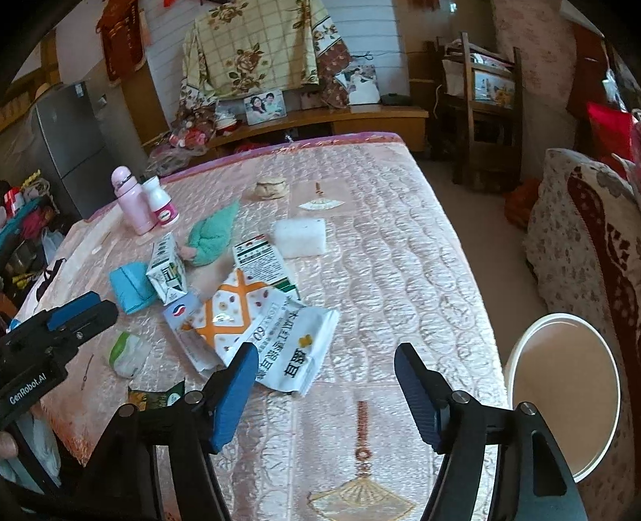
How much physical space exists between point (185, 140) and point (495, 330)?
1851 mm

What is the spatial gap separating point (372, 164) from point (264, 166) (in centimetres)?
26.4

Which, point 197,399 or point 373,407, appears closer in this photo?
point 197,399

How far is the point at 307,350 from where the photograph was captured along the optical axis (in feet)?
0.61

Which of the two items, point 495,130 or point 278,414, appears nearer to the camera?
point 278,414

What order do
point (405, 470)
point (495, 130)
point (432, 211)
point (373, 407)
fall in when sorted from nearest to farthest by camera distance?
point (405, 470)
point (373, 407)
point (432, 211)
point (495, 130)

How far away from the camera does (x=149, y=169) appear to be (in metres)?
1.30

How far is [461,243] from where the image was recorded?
0.91 metres

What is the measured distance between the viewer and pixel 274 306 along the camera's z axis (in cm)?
21.3

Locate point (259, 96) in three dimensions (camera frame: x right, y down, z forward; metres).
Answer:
(-0.380, -1.045, 1.295)

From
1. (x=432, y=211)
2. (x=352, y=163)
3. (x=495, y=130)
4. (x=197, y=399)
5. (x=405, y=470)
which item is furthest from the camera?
(x=495, y=130)

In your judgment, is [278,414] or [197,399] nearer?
[197,399]

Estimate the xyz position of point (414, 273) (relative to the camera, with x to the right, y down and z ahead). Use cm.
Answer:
(10.0, 1.3, 25.2)

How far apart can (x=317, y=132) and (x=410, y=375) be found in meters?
1.50

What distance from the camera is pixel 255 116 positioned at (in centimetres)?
135.2

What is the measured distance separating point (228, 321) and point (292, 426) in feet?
0.33

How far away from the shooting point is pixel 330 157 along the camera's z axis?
0.54 meters

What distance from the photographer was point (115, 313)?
0.13m

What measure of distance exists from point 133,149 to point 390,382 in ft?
7.93

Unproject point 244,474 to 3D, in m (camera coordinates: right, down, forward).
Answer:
(-0.059, 0.160, 0.130)

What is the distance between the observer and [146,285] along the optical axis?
0.921 feet

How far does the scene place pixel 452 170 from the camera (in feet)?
4.41

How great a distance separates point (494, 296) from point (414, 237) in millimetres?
646
